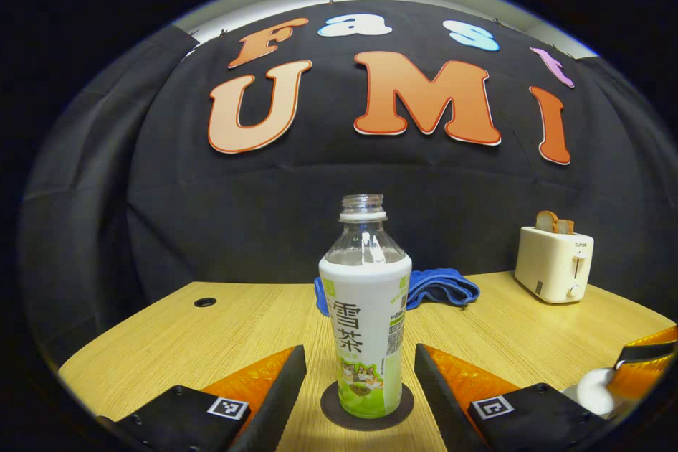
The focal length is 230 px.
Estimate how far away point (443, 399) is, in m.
0.088
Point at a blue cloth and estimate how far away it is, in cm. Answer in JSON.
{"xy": [436, 284], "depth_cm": 39.5}
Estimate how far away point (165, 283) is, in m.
0.512
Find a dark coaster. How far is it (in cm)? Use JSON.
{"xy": [350, 422], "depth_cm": 14.1}
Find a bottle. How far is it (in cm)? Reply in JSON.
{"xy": [366, 266], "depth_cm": 11.0}
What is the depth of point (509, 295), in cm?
39.6
